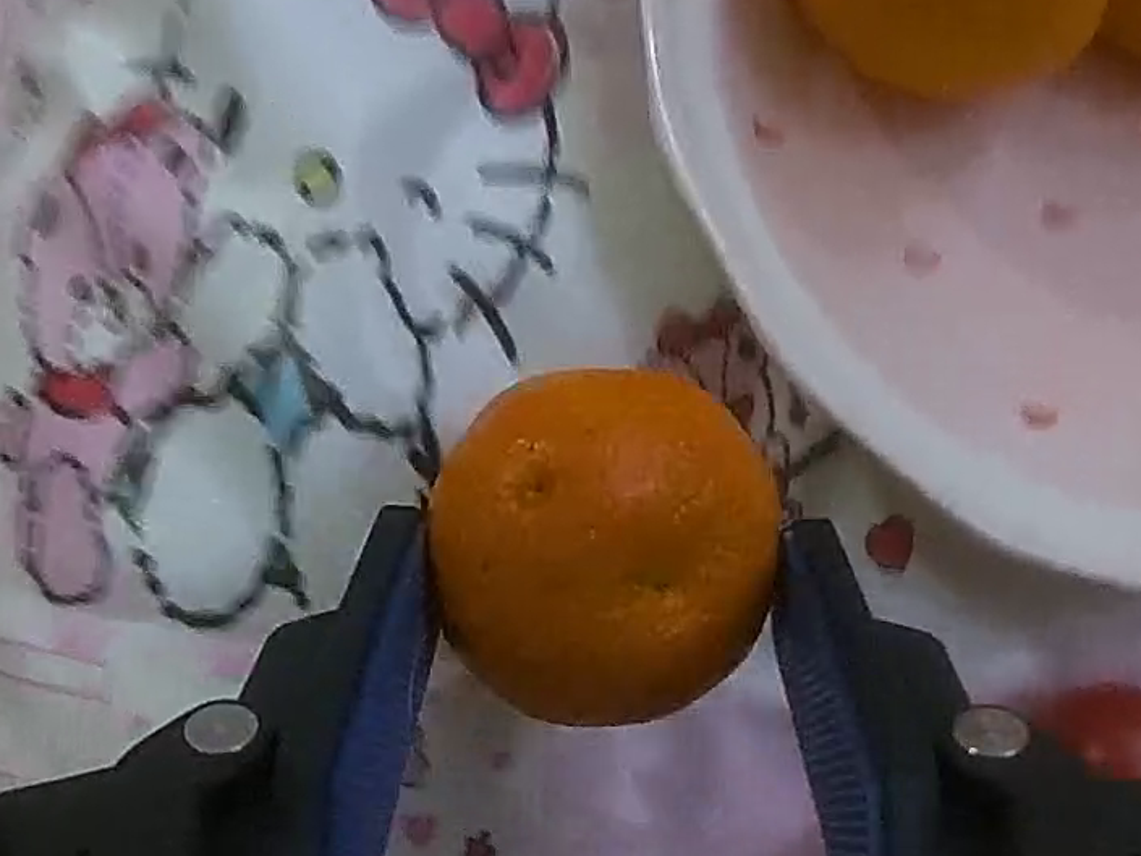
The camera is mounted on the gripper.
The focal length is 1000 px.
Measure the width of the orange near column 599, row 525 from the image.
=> 4.0 cm
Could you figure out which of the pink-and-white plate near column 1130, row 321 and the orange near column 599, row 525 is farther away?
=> the pink-and-white plate
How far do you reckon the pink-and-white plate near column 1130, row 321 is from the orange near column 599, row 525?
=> 13.4 cm
